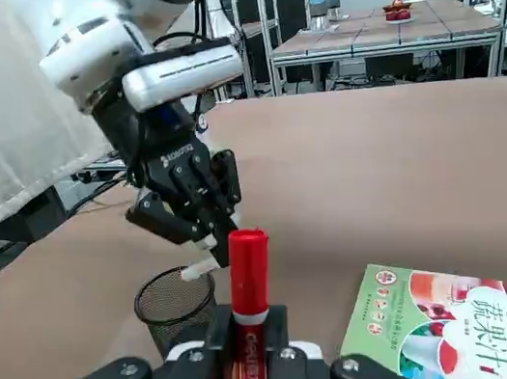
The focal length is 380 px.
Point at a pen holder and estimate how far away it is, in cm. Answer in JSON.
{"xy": [175, 309], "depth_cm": 39.8}
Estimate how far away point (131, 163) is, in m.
0.325
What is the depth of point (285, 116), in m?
1.255
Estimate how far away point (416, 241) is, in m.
0.578
